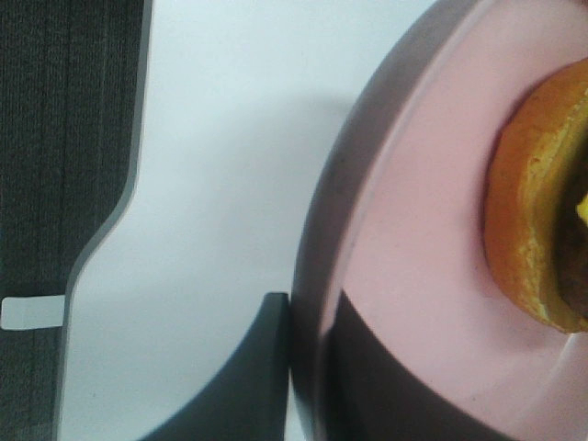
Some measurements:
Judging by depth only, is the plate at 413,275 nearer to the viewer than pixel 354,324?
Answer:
nope
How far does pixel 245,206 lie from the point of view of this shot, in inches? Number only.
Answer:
10.4
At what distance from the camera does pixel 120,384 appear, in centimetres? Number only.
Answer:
23.8
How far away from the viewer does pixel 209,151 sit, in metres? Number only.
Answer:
0.246
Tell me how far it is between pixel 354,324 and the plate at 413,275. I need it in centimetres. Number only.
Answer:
4.8
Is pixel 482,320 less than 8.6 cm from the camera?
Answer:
nope
